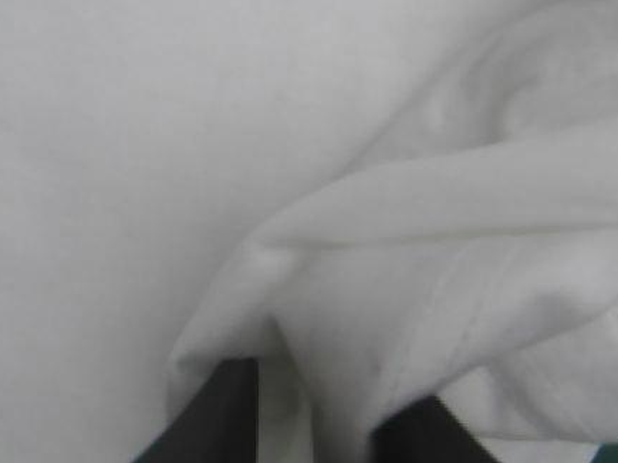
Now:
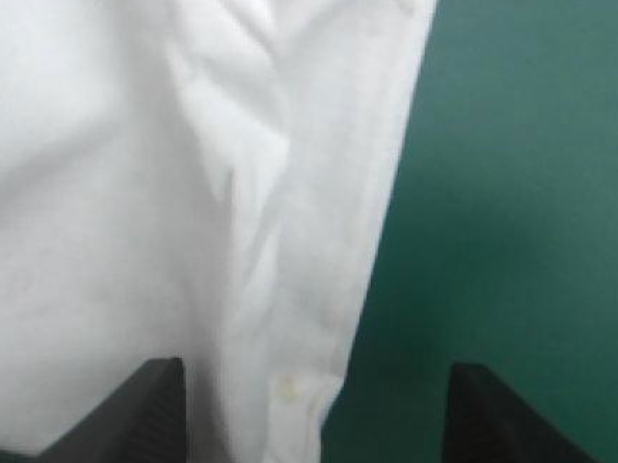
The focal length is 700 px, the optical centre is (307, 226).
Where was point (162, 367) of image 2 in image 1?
on the gripper
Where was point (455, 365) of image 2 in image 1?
on the gripper
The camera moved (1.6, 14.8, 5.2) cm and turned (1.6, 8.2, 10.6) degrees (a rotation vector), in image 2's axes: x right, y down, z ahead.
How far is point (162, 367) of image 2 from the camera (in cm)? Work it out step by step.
Match in image 1: it moves with the camera, so can't triangulate
Depth by eye ≈ 11.3 cm
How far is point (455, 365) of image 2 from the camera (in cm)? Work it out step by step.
Match in image 1: it moves with the camera, so can't triangulate
Depth by eye ≈ 11.7 cm
